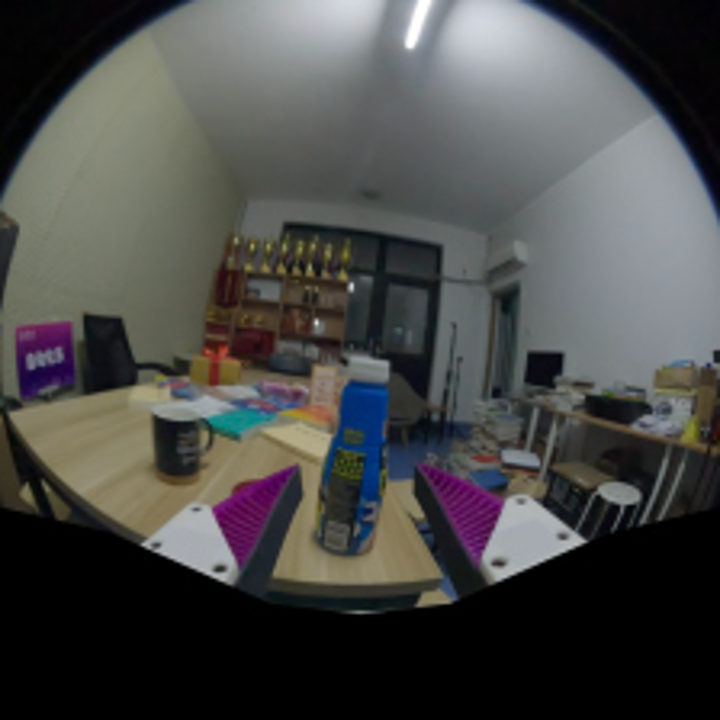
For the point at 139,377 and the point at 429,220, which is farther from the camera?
the point at 429,220

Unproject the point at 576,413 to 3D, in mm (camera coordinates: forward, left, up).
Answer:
(1397, -1404, -356)

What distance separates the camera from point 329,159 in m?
2.711

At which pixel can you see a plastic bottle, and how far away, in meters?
(355, 458), 0.207 meters

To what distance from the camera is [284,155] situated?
2626 millimetres

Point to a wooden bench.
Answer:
(98, 451)

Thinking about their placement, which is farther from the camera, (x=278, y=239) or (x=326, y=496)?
(x=278, y=239)

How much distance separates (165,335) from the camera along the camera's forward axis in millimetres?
2549

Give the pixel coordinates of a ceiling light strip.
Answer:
(419, 24)

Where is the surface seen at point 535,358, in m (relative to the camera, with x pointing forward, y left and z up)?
(2.565, -1.833, 0.001)

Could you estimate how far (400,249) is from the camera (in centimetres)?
404.2

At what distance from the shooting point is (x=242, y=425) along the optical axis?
56.9 cm

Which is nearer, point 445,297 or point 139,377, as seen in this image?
point 139,377

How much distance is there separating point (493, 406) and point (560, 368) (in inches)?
30.46

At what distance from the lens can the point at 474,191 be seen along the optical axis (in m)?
2.962

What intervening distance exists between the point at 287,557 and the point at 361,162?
3.591 meters

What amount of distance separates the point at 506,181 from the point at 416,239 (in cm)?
176.6

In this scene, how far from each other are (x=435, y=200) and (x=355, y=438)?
4.085 metres

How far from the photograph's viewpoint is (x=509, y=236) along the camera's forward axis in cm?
340.3

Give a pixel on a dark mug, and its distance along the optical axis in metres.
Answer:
(181,438), 0.299 metres

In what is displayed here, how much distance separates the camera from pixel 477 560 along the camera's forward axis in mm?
62
